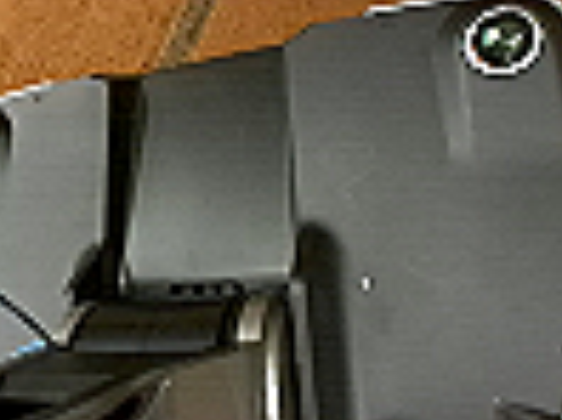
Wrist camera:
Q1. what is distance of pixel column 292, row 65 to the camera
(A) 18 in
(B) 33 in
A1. A

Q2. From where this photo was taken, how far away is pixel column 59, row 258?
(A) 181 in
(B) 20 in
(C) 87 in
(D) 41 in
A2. B

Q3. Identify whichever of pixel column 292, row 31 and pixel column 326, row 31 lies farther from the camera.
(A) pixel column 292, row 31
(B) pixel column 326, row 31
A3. A

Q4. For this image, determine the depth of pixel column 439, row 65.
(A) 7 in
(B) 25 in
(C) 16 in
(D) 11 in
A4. C

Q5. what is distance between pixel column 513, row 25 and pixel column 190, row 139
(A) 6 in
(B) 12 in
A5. B

